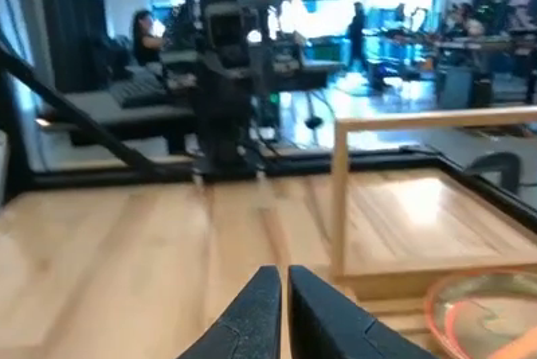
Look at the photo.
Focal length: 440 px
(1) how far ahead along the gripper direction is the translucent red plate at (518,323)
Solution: 203 millimeters
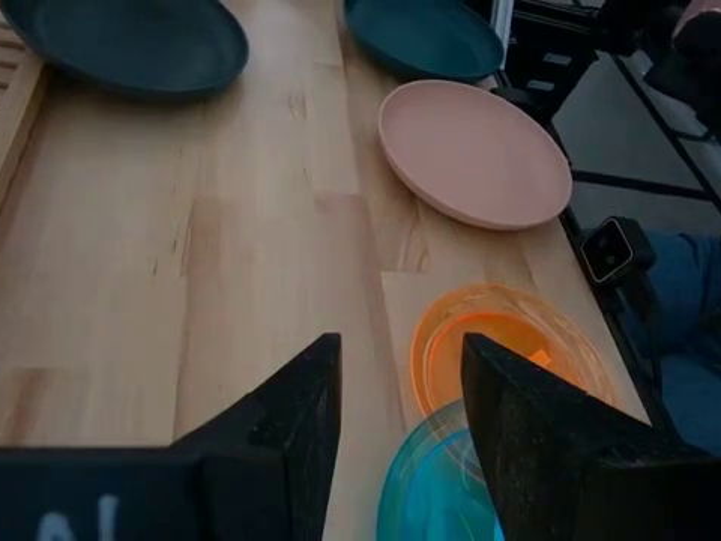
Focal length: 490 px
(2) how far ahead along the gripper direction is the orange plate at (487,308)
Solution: 255 millimeters
